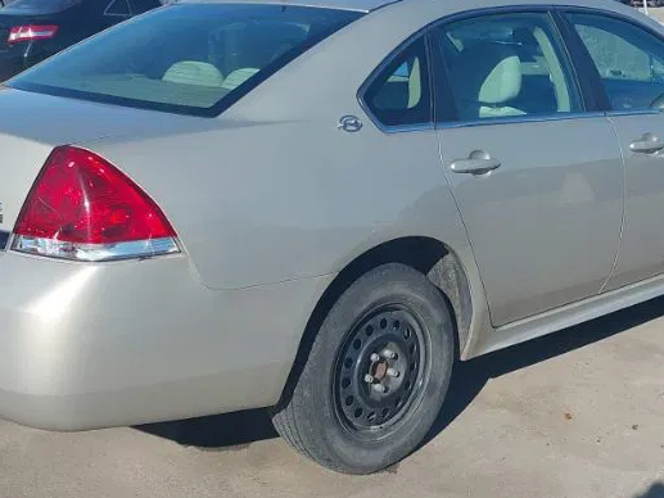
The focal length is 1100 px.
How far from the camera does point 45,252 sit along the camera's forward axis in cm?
310

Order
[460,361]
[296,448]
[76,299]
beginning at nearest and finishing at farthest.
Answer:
[76,299], [296,448], [460,361]

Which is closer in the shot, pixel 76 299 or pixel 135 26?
pixel 76 299

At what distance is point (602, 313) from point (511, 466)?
958 mm

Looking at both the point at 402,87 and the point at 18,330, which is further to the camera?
the point at 402,87

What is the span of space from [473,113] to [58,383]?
5.92 ft

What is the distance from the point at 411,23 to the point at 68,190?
4.89 ft

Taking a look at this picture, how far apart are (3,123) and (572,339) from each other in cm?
289

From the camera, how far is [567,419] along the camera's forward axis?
4327mm

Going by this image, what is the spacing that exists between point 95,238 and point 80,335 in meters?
0.27

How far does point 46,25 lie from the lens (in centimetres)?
1253

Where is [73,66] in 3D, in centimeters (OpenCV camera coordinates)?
(-100, -71, 426)

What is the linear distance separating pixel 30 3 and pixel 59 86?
31.9 ft

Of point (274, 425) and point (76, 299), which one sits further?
point (274, 425)

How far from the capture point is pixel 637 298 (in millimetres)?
4766

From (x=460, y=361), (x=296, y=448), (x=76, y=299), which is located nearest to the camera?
(x=76, y=299)

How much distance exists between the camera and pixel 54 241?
309 centimetres

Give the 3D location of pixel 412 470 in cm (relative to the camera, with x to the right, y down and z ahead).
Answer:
(29, 78, 392)

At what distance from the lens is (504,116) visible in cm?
412

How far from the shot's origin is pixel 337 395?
12.0ft

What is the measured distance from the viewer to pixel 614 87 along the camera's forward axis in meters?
4.76

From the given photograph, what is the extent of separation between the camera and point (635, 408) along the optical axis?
174 inches

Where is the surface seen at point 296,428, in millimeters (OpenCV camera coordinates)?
(-116, 582, 3609)
